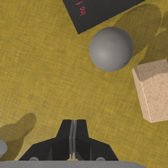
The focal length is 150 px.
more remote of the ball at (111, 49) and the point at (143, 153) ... point at (143, 153)
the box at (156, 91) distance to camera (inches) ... 7
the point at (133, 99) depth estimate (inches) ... 8
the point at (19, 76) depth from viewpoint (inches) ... 9
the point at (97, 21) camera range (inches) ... 8
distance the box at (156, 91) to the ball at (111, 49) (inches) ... 3
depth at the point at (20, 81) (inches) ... 9
